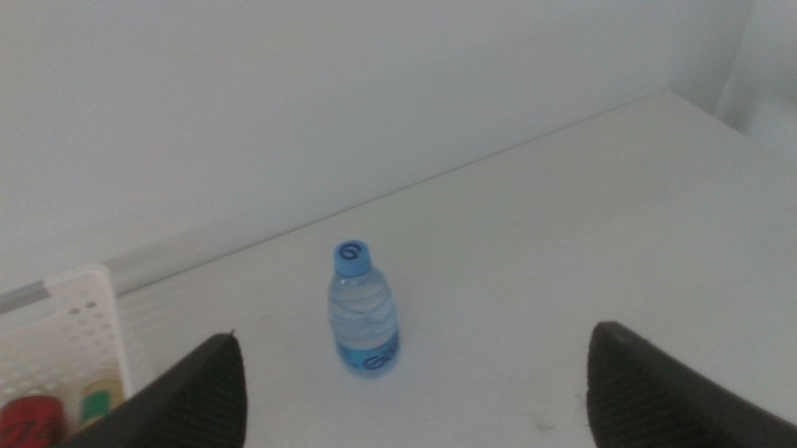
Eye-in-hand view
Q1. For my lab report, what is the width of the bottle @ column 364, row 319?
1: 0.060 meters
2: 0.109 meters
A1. 1

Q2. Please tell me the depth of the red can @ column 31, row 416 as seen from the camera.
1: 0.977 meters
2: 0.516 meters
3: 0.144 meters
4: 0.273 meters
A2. 2

